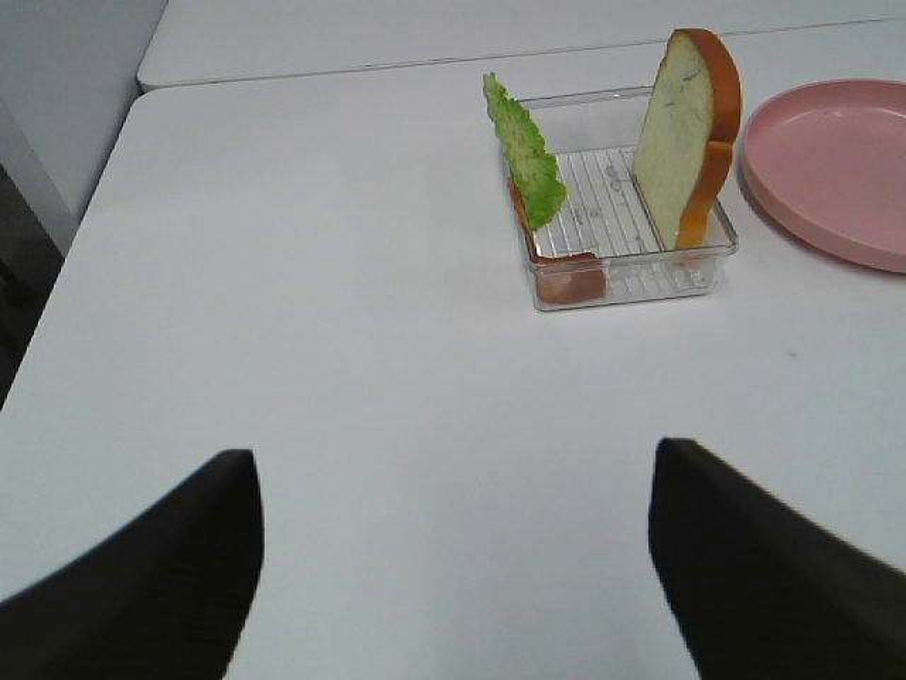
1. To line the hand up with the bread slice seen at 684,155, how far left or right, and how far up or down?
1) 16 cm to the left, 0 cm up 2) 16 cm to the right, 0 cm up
2
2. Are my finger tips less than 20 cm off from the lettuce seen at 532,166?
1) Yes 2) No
2
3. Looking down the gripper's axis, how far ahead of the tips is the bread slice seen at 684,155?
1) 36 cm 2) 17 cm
1
